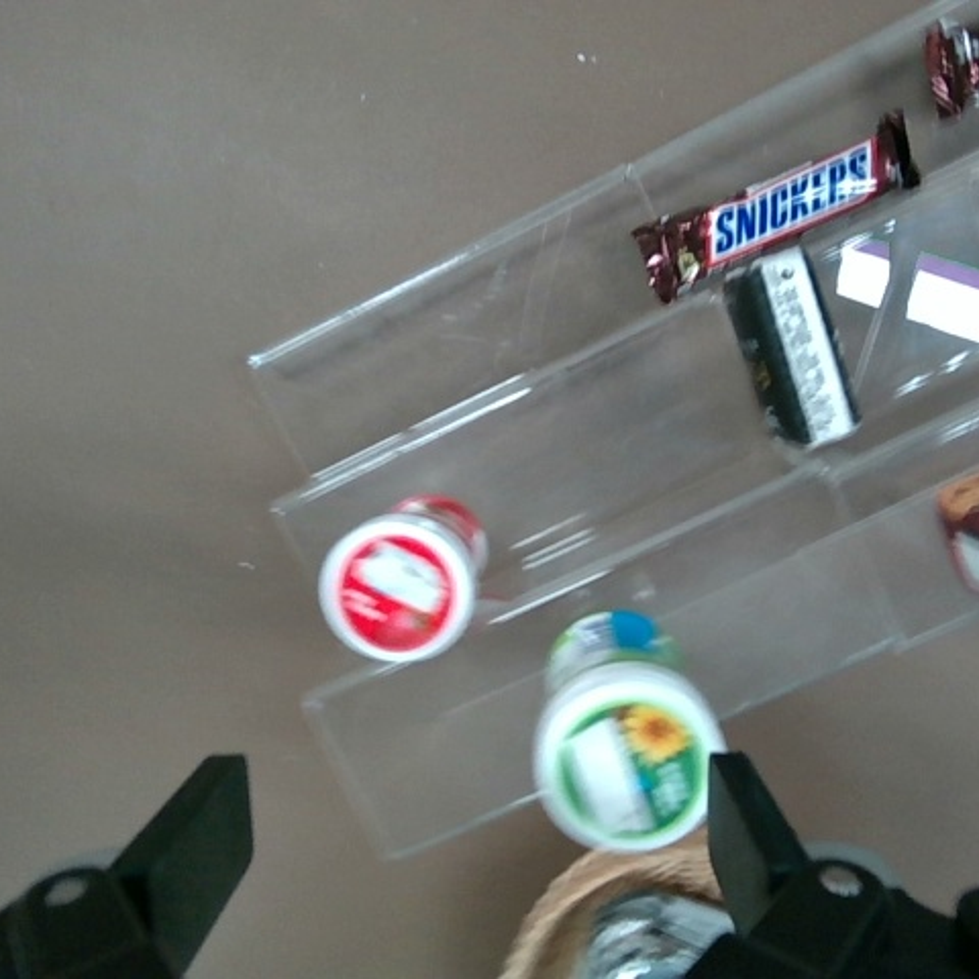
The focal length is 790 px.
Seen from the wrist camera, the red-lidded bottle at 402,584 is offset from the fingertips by 3.9 cm left.
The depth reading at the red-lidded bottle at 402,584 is 29.2 cm.
